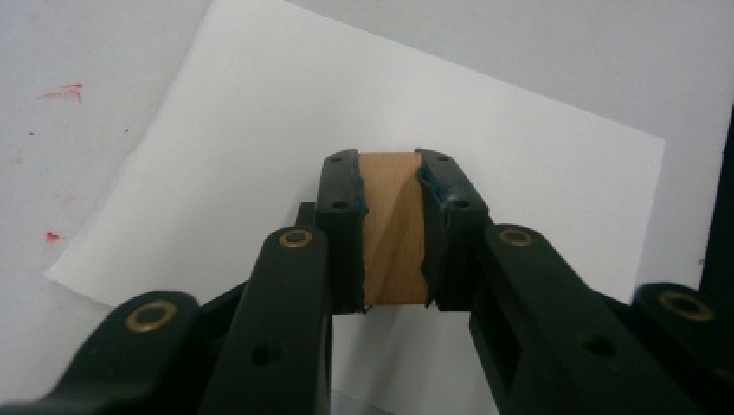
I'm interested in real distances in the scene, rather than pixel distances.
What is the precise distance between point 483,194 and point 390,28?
5.9cm

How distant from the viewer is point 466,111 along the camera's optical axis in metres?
0.114

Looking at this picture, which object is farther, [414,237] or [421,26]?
[421,26]

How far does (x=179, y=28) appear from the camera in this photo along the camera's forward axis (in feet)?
0.374

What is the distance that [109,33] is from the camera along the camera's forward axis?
0.370 ft

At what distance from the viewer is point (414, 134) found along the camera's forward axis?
0.368 feet

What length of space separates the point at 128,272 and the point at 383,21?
0.342 feet

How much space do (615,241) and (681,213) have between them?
0.023m

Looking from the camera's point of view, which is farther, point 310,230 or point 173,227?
point 173,227

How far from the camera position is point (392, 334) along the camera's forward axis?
0.340 ft

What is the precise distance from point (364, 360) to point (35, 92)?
123mm

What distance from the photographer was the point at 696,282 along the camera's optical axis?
10.9 centimetres

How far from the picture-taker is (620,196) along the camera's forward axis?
4.41 inches

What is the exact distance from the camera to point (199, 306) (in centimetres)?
6.3

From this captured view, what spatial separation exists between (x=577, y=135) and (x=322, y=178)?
0.081 meters

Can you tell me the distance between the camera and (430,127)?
0.370ft

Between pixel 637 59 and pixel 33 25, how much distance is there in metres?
0.187

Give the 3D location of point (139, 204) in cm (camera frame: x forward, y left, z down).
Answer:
(10.5, 6.4, -0.1)

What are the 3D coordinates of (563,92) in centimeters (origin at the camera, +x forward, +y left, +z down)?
(11.6, -6.2, -3.6)

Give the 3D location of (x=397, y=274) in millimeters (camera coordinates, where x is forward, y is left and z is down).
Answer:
(94, -8, 17)

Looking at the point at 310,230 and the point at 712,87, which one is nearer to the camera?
the point at 310,230
